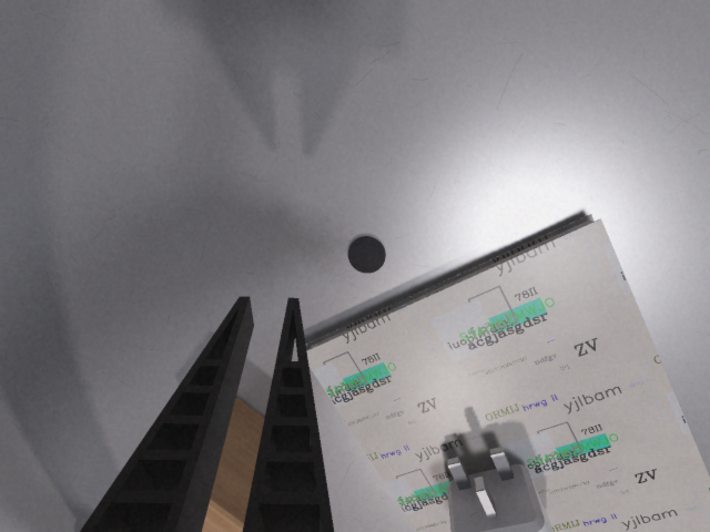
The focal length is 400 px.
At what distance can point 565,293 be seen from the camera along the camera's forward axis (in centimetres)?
17.9

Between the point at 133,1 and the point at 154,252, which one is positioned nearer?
the point at 133,1

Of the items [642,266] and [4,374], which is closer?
[642,266]

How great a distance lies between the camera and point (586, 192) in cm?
17.5

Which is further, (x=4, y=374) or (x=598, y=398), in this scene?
(x=4, y=374)

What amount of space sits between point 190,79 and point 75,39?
57mm

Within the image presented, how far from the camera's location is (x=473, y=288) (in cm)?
18.4

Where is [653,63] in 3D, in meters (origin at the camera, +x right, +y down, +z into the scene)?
(0.116, -0.079, 0.156)

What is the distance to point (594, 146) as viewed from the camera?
0.169 m

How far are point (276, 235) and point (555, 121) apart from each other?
0.135 metres

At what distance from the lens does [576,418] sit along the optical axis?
19.7 centimetres

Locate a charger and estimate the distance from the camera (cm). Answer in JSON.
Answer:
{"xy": [506, 497], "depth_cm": 19.3}

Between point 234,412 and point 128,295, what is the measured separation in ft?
0.293

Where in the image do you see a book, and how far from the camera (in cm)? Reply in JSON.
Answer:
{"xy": [524, 388], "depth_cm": 19.6}

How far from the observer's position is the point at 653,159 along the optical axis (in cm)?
16.7

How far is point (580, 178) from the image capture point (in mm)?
173

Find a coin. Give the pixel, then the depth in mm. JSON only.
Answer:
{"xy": [366, 254], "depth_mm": 196}

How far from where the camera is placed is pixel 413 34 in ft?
0.543

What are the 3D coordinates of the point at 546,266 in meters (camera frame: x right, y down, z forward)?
(0.084, 0.000, 0.176)

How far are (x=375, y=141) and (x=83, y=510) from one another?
1.083 ft
